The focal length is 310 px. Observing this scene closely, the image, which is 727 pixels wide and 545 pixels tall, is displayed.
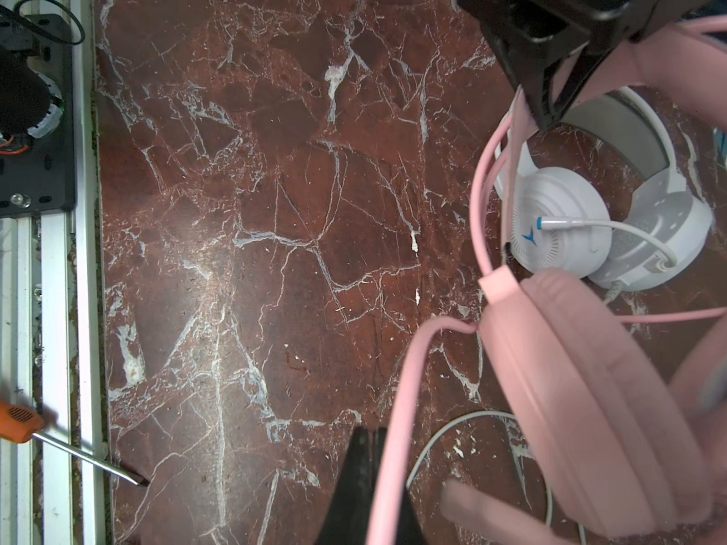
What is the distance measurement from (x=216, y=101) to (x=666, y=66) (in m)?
0.367

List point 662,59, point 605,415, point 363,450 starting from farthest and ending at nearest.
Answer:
1. point 662,59
2. point 605,415
3. point 363,450

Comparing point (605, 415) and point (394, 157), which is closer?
point (605, 415)

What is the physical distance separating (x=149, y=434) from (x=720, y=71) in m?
0.446

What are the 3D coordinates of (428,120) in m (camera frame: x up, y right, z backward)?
(0.162, 0.073, -0.344)

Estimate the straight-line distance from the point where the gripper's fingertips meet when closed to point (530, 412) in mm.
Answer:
73

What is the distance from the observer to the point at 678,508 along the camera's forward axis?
108 millimetres

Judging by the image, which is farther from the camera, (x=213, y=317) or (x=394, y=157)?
(x=394, y=157)

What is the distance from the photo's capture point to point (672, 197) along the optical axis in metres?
0.273

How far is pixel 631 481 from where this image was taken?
4.17 inches

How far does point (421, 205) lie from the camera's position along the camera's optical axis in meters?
0.329

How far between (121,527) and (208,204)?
278 mm

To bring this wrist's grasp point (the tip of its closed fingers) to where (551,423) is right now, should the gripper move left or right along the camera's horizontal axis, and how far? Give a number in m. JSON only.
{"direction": "right", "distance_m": 0.071}

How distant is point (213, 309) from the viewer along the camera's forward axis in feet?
0.981

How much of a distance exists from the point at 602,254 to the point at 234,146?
35.5 cm

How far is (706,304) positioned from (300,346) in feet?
1.473

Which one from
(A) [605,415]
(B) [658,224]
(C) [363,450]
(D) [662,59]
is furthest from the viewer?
(B) [658,224]

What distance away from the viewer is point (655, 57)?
6.14 inches

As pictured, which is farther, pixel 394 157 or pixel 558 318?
pixel 394 157

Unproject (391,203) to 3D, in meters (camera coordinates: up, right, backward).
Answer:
(0.069, 0.030, -0.327)

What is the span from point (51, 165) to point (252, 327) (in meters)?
0.241

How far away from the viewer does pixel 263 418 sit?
11.35 inches

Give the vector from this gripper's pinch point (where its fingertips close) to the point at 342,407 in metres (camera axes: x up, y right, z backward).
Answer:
(-0.071, -0.020, -0.199)

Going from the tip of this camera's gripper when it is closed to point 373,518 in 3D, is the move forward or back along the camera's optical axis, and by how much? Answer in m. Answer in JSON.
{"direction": "back", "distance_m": 0.032}

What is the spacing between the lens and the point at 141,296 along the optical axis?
0.296 meters

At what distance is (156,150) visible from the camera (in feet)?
1.039

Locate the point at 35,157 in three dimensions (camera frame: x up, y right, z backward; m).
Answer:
(0.103, -0.313, -0.295)
